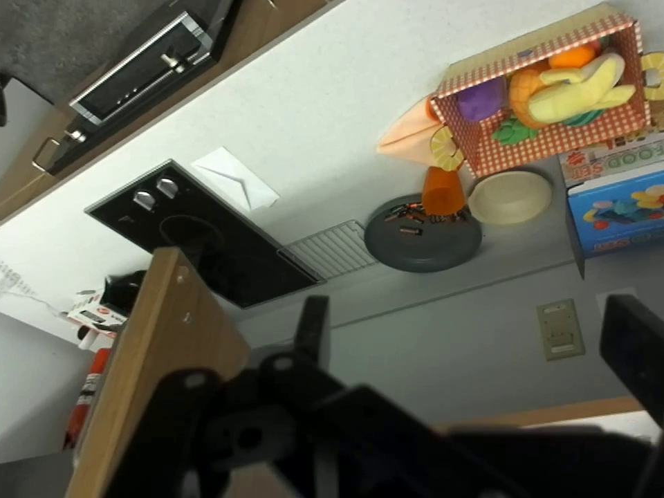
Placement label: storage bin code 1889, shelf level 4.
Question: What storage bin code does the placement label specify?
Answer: The placement label specifies storage bin code 1889.

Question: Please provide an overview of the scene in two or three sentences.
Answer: The image shows a pale kitchen-style counter seen at a tilted angle, with dark gripper parts in the foreground. On the counter are a black cooktop with two knobs, a wire rack, a white envelope, a dark round plate, a pale bowl and a checkered box of plush produce. A wall with an outlet plate lies beyond the counter, and an oven-like appliance front is visible at the upper left.

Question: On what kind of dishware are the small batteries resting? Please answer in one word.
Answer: Plate

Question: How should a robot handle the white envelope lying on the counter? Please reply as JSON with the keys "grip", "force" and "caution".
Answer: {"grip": "pinch a free edge", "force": "light", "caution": "avoid creasing or tearing the paper"}

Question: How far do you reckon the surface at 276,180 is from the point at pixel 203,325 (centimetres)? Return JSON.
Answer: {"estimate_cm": 67.4}

